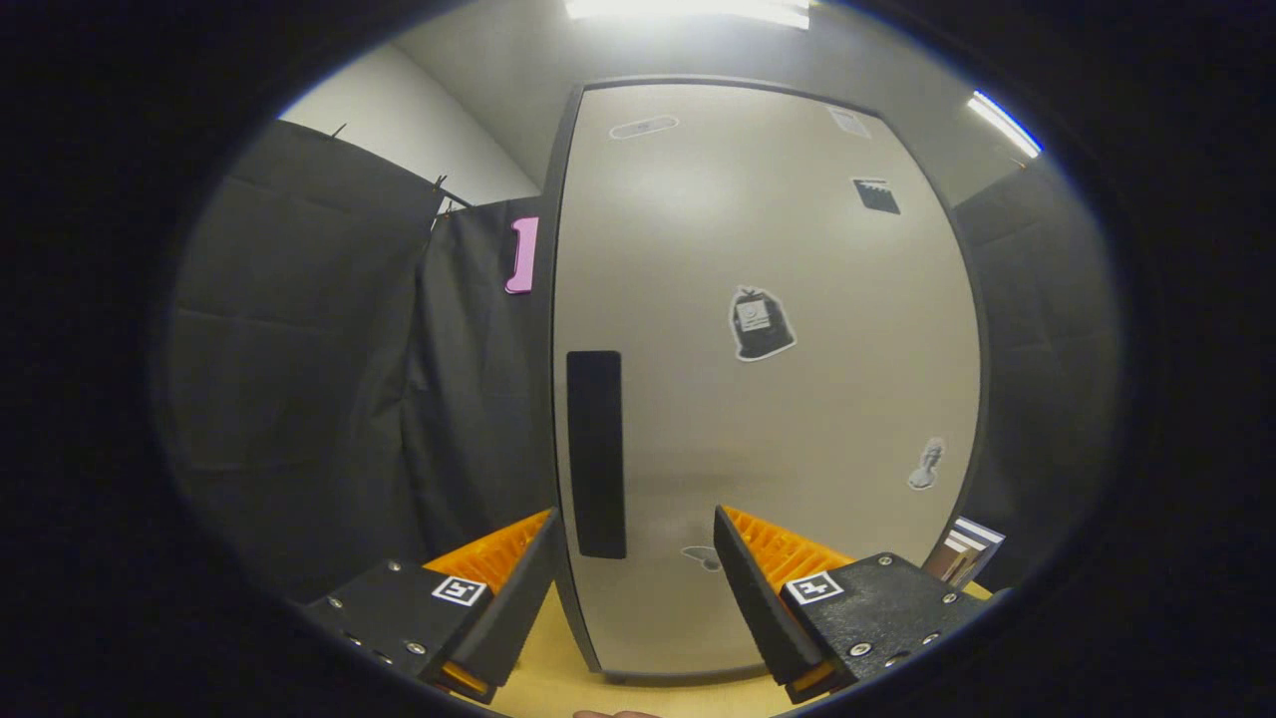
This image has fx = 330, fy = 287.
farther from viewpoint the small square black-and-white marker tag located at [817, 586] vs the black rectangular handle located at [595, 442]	the black rectangular handle
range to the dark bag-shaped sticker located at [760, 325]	0.18 m
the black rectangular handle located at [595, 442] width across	0.03 m
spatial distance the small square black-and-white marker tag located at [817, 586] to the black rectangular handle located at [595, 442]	0.14 m
